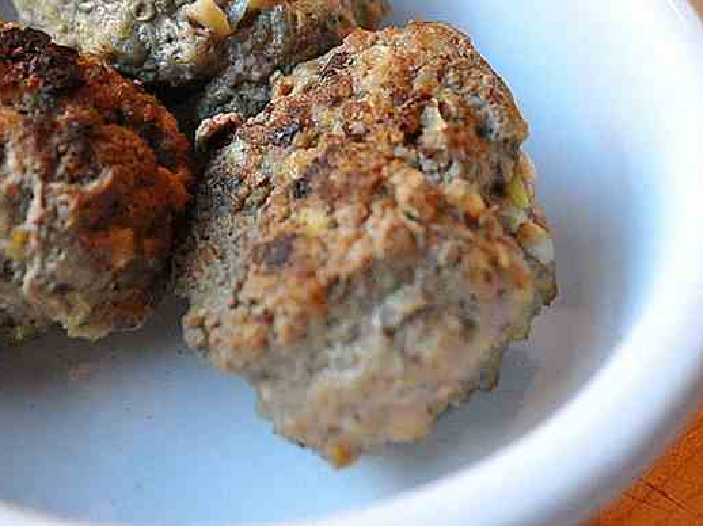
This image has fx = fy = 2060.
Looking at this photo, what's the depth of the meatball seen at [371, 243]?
Close to 202 mm.
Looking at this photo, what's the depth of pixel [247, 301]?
Close to 205 mm.
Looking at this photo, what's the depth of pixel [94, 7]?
Close to 232 mm.
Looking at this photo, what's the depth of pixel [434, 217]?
Close to 204 mm.
